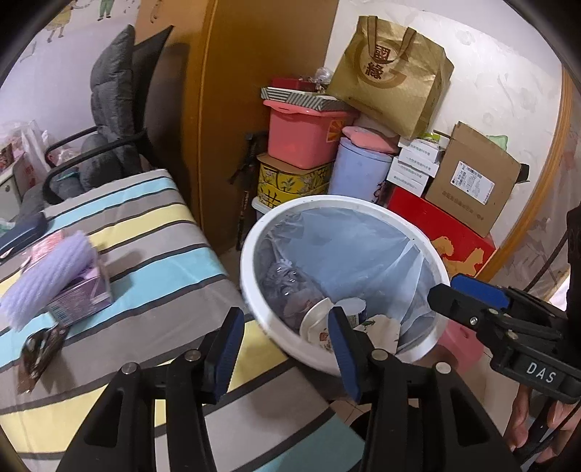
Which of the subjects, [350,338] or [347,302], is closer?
[350,338]

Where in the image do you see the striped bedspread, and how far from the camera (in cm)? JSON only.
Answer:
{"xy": [138, 232], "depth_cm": 23.0}

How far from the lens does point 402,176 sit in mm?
568

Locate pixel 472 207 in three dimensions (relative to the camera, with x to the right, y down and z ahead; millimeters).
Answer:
(535, -135, 473)

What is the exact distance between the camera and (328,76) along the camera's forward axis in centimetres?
62.4

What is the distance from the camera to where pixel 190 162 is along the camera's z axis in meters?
0.58

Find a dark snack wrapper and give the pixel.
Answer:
(38, 350)

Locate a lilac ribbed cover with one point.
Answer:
(47,274)

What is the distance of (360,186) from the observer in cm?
65.6

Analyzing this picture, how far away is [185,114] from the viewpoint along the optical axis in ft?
1.59

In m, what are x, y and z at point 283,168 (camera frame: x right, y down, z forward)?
(-0.014, -0.277, 0.683)

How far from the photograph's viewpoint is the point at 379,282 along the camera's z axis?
1.051ft

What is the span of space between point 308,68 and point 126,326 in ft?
3.00

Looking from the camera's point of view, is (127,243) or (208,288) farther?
(127,243)

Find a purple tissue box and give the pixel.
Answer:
(78, 296)

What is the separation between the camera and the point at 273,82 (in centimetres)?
55.8

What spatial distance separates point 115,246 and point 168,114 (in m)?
0.56

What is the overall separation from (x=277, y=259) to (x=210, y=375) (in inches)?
9.45

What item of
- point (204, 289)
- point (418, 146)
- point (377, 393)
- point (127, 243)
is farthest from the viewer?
point (418, 146)

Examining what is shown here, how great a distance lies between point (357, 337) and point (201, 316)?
0.14 metres

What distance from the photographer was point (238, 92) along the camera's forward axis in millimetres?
514
